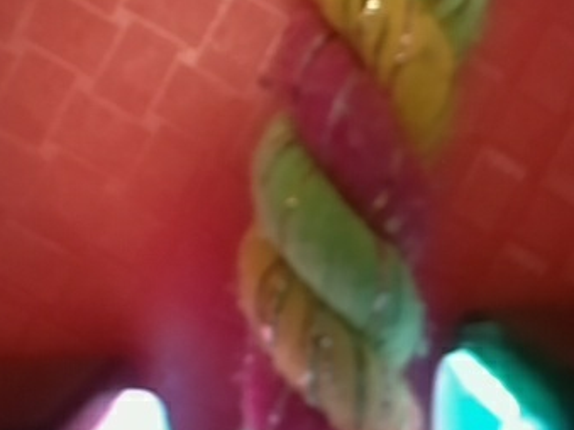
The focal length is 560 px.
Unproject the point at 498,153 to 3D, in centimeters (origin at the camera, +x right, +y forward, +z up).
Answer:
(2.6, 6.8, 0.8)

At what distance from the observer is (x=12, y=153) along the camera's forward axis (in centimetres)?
6.5

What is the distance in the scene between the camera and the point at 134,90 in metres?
0.066

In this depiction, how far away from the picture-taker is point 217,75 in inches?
2.61

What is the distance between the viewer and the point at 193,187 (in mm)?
68

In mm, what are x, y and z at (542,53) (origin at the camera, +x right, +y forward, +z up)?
(32, 67, 20)

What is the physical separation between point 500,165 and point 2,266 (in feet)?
0.203

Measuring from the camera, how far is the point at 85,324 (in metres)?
0.069

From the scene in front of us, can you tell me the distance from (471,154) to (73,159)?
0.048 meters

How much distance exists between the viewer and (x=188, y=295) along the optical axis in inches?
2.71

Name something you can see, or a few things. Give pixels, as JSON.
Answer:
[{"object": "rope", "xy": [358, 168]}]

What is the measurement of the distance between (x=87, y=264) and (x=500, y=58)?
0.184 ft

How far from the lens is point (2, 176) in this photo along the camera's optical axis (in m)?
0.065

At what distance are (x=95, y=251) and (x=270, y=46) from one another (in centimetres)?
3.2

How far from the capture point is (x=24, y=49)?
6.4cm
